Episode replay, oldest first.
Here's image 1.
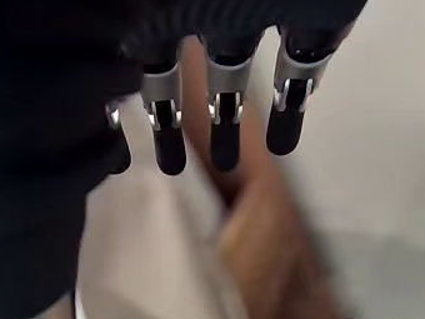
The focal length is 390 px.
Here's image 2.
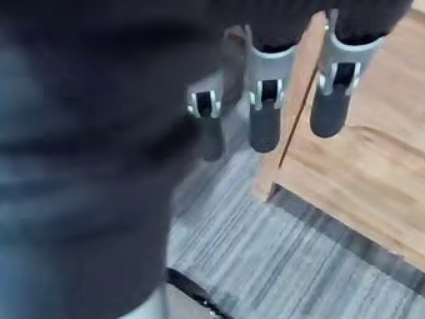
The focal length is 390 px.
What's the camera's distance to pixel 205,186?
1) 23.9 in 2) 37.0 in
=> 2)
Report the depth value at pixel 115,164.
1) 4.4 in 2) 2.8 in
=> 2)
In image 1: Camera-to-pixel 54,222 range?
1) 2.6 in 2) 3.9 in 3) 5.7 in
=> 1)
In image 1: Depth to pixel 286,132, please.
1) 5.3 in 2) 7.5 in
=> 2)
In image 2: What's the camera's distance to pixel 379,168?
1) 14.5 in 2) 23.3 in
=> 2)
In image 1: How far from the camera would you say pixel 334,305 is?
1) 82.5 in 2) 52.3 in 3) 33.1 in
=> 3)
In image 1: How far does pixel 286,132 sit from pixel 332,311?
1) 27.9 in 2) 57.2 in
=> 1)
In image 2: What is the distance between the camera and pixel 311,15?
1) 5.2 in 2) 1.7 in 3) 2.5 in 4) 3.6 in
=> 4)
